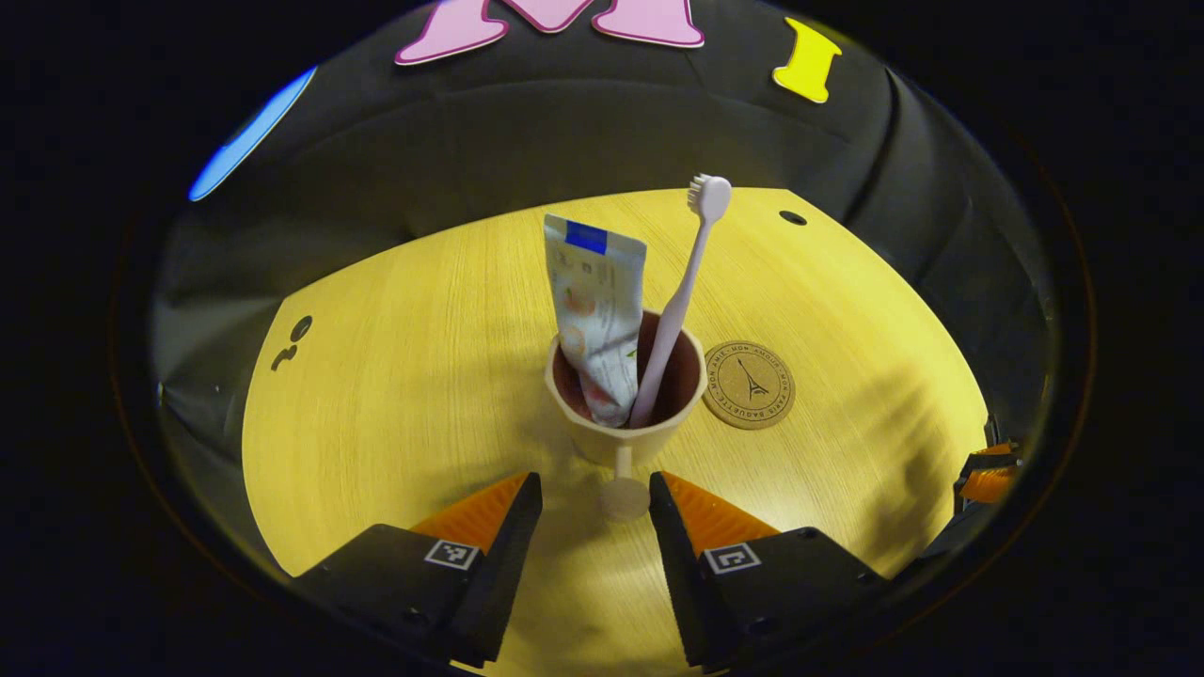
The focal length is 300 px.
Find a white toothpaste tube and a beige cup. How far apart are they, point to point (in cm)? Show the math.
White toothpaste tube: at (595, 257), depth ≈ 9.8 cm
Beige cup: at (621, 448), depth ≈ 12.8 cm
Offset in the image plane ≈ 8.6 cm
Depth offset = 12.8 − 9.8 = 3.0 cm
Total distance = √(offset in the image plane² + depth offset²) = √(8.6² + 3.0²) = 9.1 cm
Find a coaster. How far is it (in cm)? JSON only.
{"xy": [750, 382], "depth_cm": 23.5}
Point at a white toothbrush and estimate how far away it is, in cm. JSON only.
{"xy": [708, 196], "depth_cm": 9.6}
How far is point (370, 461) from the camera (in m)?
0.192
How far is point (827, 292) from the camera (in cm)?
30.7
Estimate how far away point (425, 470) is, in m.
0.193
